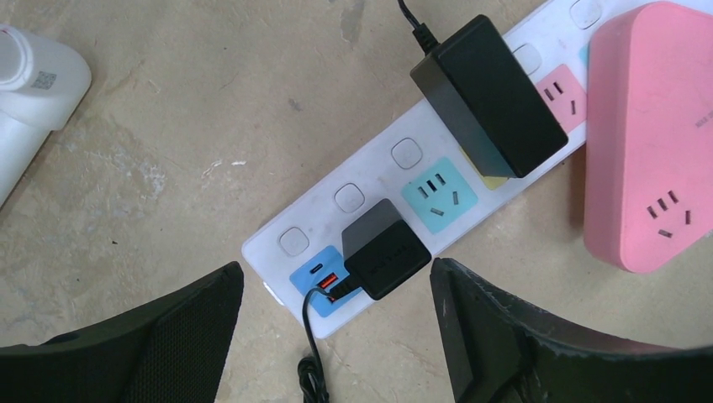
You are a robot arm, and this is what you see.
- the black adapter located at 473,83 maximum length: 7.0 centimeters
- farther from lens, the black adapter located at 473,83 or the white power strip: The white power strip
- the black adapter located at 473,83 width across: 4.7 centimeters
